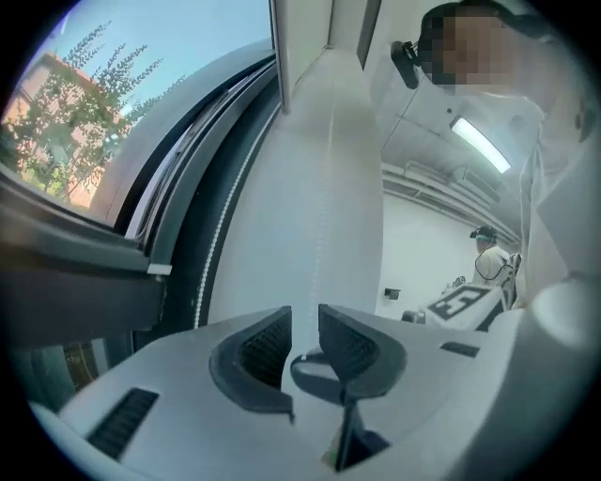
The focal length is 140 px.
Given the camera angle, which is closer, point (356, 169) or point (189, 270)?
point (189, 270)

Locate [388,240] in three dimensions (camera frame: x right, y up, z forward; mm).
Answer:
(1172, -29, 1743)

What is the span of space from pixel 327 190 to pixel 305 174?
0.147 ft

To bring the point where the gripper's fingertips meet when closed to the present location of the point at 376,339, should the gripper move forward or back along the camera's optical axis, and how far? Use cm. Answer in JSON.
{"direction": "back", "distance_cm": 6.2}

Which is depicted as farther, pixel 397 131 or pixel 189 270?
pixel 397 131

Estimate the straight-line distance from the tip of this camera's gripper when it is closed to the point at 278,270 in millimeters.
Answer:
84

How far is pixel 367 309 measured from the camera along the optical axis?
170 mm

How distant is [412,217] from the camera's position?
182.7 cm

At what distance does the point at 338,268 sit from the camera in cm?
18.3

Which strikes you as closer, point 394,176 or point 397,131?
point 397,131

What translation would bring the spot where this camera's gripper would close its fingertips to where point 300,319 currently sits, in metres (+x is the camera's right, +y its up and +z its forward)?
(-0.009, -0.052, 0.060)

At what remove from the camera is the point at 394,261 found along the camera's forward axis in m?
1.671

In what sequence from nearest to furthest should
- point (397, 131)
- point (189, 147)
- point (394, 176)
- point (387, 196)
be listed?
point (189, 147), point (397, 131), point (394, 176), point (387, 196)

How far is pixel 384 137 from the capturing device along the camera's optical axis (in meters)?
1.379

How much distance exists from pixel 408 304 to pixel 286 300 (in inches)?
83.79

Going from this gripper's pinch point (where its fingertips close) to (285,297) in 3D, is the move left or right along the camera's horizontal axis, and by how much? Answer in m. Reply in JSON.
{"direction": "left", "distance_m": 0.030}

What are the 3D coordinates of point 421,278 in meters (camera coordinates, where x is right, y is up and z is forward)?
(1.673, -0.557, 1.600)

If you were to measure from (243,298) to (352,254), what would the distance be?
0.160 meters

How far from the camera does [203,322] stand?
15.3 centimetres

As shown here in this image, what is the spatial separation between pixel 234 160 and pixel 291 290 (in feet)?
0.691

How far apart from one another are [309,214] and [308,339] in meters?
0.172

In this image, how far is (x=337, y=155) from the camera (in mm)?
226

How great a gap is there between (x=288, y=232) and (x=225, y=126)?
0.193 m

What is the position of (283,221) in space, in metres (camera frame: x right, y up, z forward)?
(-0.026, 0.025, 0.199)

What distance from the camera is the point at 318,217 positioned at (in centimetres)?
20.0

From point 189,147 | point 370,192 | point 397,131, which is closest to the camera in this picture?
point 189,147

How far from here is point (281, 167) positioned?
0.723 ft
